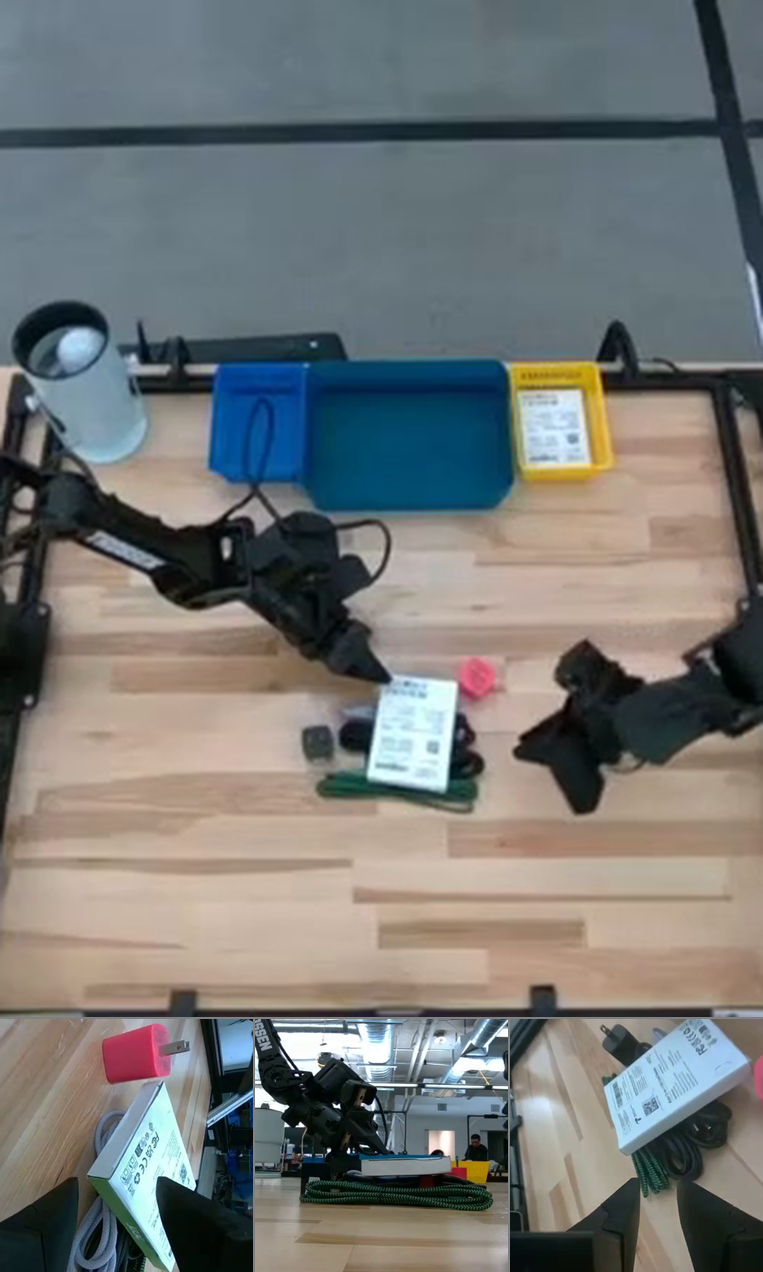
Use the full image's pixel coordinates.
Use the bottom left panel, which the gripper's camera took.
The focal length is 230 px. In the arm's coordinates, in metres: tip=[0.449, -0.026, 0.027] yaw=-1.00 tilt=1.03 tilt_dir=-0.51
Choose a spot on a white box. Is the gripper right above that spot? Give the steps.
White box: pixel (147, 1160)
Spot straight below the gripper: (115, 1187)
Gap right in the image ~ 0.030 m
Gap up in the image ~ 0.014 m
Image right, in the arm's axes = (cos(yaw), sin(yaw)) = (cos(-1.00), sin(-1.00)) = (0.540, -0.841)
Image up, in the arm's axes = (-sin(yaw), cos(yaw)) = (0.841, 0.540)
Move = gap right * image right + gap up * image up = 0.030 * (0.540, -0.841) + 0.014 * (0.841, 0.540) = (0.028, -0.018) m
Target = tip + move = (0.449, -0.026) + (0.028, -0.018) = (0.477, -0.044) m
Length of the move = sqrt(0.028**2 + (-0.018)**2) = 0.033 m
Lined up (within 0.02 m)? 0.033 >= 0.02, so no
